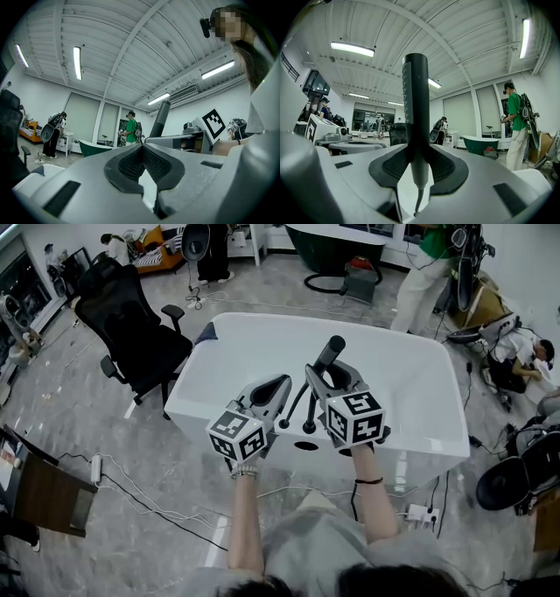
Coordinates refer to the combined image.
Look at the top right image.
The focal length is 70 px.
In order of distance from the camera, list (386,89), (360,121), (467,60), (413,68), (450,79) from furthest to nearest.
(360,121) → (386,89) → (450,79) → (467,60) → (413,68)

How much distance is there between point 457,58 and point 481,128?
269.4 cm

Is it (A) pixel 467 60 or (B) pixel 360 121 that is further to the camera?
(B) pixel 360 121

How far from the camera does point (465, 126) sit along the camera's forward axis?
2.694 m

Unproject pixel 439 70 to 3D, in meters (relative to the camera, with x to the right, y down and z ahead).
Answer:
(0.690, -1.433, 2.072)

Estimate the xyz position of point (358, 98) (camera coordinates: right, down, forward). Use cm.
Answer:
(-458.2, -97.2, 400.5)

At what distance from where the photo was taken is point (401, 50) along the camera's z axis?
1.345 metres

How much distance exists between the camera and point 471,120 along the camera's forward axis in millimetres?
2532

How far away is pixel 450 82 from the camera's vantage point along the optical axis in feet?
9.027

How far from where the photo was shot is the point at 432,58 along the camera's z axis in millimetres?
1625

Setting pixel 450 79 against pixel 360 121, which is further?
pixel 360 121

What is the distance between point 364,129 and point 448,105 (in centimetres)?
592.5

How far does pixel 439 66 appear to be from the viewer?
1.912m

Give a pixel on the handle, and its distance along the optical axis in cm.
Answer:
[415, 109], 6.7 cm

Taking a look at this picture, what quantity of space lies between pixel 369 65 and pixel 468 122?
14.566 ft

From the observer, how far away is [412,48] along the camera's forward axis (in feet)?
4.273

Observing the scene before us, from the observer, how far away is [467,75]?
6.373 ft

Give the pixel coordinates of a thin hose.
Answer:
(419, 199)

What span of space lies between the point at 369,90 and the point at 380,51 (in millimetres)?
2753
